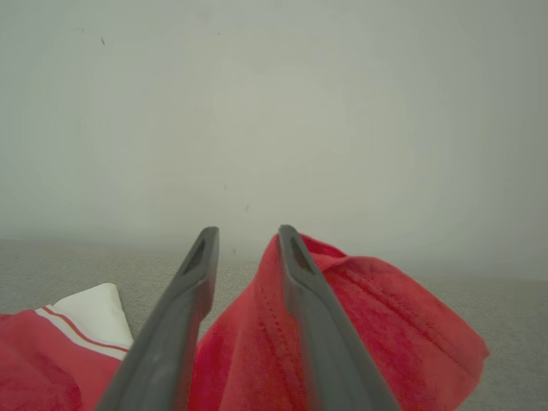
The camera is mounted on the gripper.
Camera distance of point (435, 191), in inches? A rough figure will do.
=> ~16 in
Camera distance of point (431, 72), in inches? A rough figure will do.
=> ~14 in
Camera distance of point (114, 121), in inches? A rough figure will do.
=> ~17 in
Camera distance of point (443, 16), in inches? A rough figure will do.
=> ~13 in
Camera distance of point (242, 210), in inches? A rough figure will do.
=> ~18 in
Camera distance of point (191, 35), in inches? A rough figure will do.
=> ~15 in
